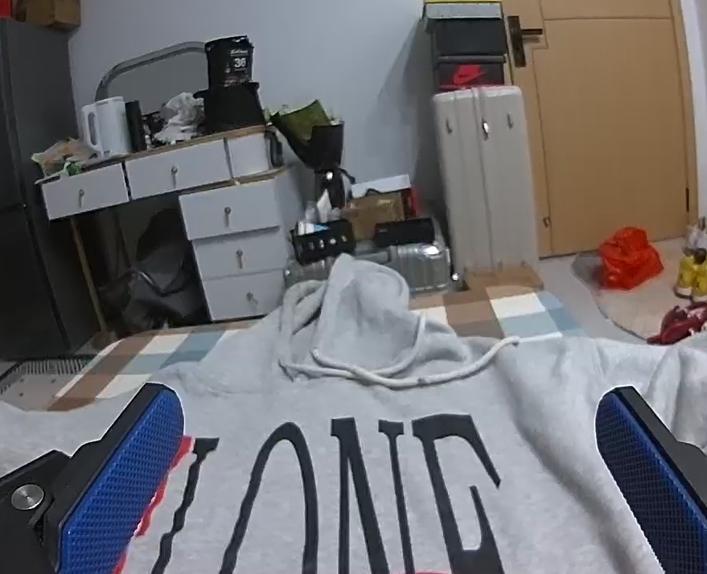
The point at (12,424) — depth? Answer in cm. 40
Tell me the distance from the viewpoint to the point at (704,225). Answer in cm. 160
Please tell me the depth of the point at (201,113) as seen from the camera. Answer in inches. 60
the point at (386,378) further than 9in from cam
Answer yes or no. yes
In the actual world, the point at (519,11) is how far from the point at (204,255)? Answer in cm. 146
